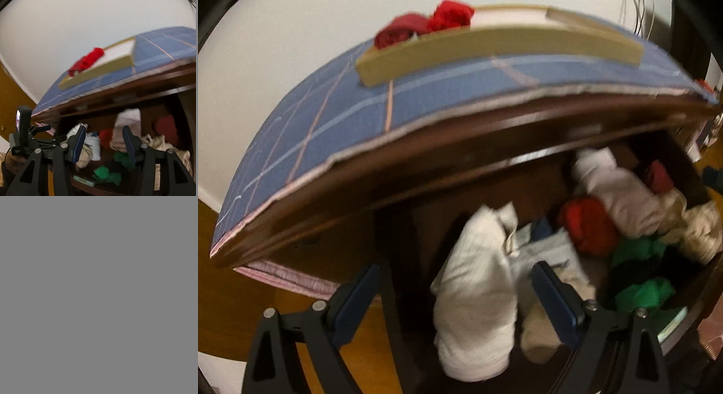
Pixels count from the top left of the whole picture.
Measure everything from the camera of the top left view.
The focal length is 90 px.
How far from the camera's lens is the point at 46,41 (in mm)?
661

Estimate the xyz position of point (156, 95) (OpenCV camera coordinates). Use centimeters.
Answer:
(10.4, -0.6, 14.2)

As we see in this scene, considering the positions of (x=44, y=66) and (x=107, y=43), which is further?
(x=44, y=66)

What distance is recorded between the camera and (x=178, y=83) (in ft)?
0.361

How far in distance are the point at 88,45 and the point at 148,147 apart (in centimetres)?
75.4

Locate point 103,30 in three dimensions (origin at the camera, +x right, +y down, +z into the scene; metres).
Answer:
(0.031, -0.486, 0.542)

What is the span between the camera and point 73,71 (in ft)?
1.240

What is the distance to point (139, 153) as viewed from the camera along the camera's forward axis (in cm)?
6.4

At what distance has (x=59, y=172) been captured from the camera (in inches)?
1.74

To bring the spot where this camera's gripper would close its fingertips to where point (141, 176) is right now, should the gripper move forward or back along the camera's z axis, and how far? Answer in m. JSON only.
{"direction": "back", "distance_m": 0.087}

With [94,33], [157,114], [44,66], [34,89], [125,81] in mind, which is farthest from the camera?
[34,89]

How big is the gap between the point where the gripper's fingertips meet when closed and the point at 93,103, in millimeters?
88

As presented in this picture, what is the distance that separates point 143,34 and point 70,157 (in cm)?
69.0

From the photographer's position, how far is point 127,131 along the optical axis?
0.315 ft

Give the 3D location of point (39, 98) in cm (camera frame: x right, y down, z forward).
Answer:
(-97.8, -1.0, 134.9)

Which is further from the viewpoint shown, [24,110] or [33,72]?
[33,72]

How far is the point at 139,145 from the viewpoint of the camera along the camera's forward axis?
0.072 m

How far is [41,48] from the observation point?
0.715 m

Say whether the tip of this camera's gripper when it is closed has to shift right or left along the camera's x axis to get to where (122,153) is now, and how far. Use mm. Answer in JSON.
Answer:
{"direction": "right", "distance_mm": 46}

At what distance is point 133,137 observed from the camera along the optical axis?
0.281ft

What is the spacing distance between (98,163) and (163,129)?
0.205 m

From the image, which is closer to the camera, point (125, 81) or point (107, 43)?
point (125, 81)

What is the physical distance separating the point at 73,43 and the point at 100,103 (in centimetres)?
68.2

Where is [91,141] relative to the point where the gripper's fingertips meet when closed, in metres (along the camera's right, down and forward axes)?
(-0.030, 0.085, 0.131)

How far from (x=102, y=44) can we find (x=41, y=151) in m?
0.726

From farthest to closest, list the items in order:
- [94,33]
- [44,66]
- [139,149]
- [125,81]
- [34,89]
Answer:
[34,89] → [44,66] → [94,33] → [125,81] → [139,149]

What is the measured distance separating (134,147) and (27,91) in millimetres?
1750
